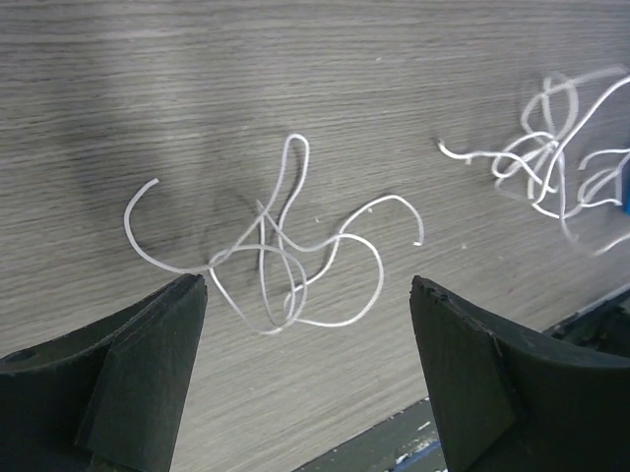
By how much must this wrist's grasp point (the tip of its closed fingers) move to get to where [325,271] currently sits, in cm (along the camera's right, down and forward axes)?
(0.9, 0.1, 6.7)

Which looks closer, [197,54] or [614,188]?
[197,54]

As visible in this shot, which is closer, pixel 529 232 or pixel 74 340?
pixel 74 340

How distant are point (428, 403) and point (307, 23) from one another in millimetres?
290

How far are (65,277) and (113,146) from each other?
55mm

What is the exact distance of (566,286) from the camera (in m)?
0.378

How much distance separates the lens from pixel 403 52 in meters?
0.195

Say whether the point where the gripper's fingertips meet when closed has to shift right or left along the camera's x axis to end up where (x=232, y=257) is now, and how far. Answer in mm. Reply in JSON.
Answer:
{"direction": "left", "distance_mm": 36}

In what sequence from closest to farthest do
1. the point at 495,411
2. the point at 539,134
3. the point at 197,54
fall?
the point at 495,411, the point at 197,54, the point at 539,134

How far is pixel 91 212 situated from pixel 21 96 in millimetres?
44

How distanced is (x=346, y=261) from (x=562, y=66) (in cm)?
20.6

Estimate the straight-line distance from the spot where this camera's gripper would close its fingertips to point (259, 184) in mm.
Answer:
57

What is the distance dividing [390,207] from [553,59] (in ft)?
0.521

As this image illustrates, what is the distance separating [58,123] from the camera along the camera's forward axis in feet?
0.438

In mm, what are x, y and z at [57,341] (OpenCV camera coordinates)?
(-57, 23, 84)

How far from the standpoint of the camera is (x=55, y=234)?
5.67 inches

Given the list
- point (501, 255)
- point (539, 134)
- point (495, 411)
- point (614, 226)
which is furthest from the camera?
point (614, 226)

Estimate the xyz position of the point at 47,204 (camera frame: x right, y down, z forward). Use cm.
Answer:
(-9.8, -1.2, 14.0)

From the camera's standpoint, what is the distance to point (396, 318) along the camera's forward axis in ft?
0.853

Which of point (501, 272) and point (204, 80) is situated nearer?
point (204, 80)

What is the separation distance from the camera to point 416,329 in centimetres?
14.4

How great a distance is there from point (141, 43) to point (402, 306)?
0.206 meters

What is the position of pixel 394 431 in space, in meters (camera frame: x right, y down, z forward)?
(0.062, 0.153, 0.303)

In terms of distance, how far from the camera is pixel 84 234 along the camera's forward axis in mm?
149

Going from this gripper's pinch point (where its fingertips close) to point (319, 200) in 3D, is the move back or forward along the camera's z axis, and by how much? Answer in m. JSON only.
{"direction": "forward", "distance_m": 0.049}

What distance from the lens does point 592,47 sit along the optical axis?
273mm

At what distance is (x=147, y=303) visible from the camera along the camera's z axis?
11.1cm
